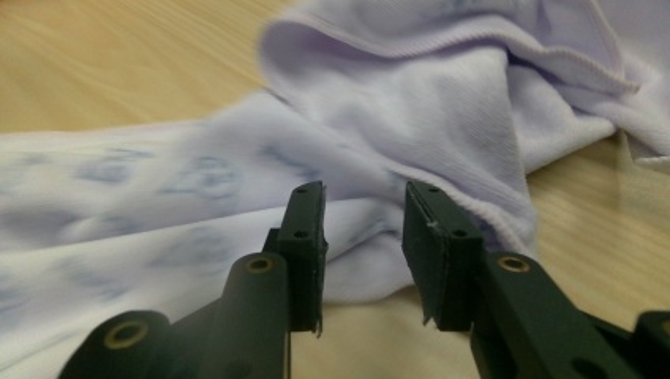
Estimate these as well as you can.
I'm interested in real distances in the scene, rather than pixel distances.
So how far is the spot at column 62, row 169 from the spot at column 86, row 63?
around 10.9 cm
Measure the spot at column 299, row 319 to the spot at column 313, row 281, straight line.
around 1.0 cm
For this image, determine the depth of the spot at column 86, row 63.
around 23.3 cm
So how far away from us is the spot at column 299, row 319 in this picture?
around 7.5 cm
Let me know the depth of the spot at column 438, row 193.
around 9.3 cm
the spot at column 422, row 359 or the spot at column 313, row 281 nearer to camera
the spot at column 313, row 281
